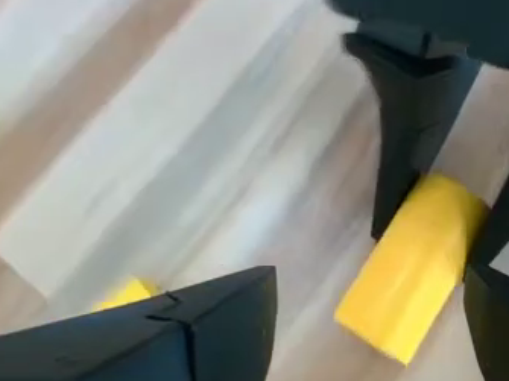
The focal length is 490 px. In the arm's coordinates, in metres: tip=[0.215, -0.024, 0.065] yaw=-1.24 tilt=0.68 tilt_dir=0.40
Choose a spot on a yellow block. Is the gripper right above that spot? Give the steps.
Yellow block: pixel (409, 277)
Spot straight below the gripper: (365, 324)
Gap right in the image ≈ 0.015 m
Gap up in the image ≈ 0.013 m
Image right, in the arm's axes = (cos(yaw), sin(yaw)) = (cos(-1.24), sin(-1.24)) = (0.325, -0.946)
Image up, in the arm's axes = (-sin(yaw), cos(yaw)) = (0.946, 0.325)
Move = gap right × image right + gap up × image up = 0.015 × (0.325, -0.946) + 0.013 × (0.946, 0.325) = (0.017, -0.010) m
New position = tip + move = (0.215, -0.024) + (0.017, -0.010) = (0.232, -0.034) m
Distance to move = √(0.017² + (-0.010)²) = 0.01972 m
Lined up (within 0.02 m)? 0.01972 < 0.02, so yes
